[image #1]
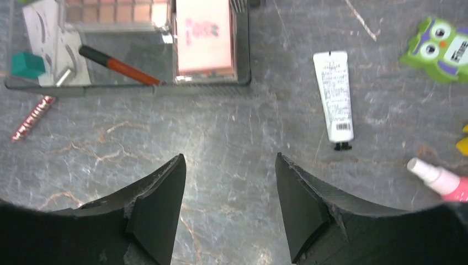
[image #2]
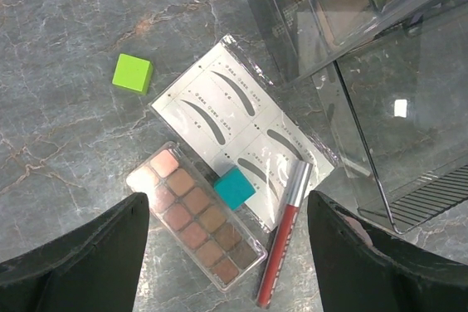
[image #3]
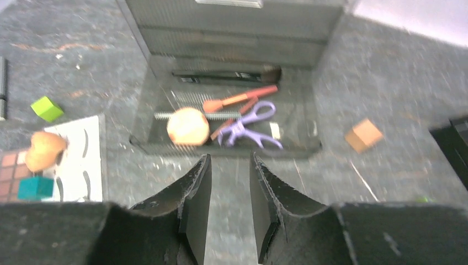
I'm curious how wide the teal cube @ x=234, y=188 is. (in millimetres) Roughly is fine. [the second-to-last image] It's about 25 millimeters across.
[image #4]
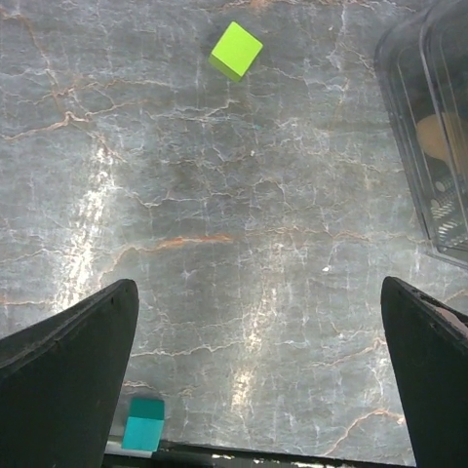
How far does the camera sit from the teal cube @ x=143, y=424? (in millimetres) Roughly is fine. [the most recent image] That's 293 millimeters.
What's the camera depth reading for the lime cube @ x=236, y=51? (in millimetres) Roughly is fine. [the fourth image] The depth is 267 millimeters.
